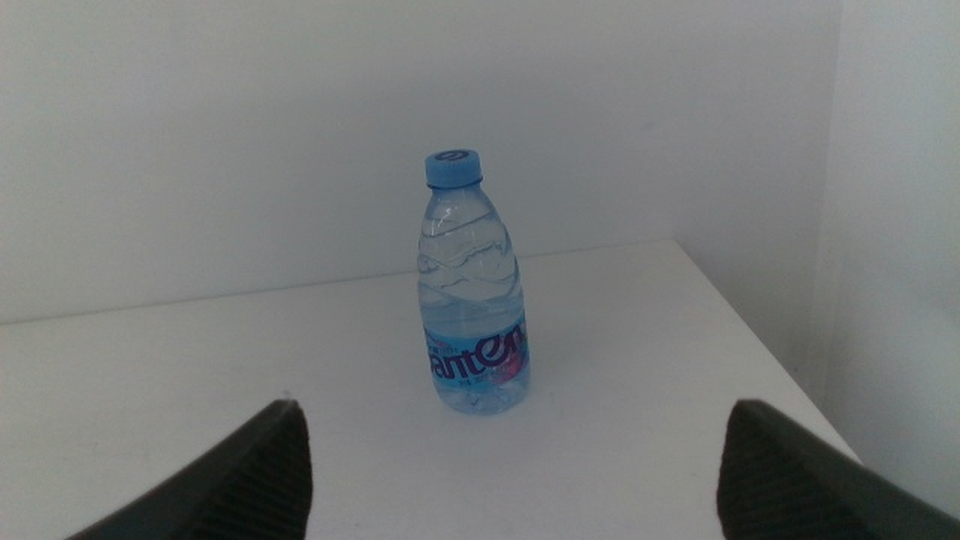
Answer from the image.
> How far apart are the jaw tips and the blue cap?
1. 27.2 cm
2. 54.9 cm
3. 13.5 cm
1. 27.2 cm
> fingertips to the bottle, forward component along the tool axis only?
1. 26.7 cm
2. 17.5 cm
3. 11.5 cm
4. 40.7 cm
1. 26.7 cm
> Should the jaws be shifted right to match up with the bottle?
1. Yes
2. No
2. No
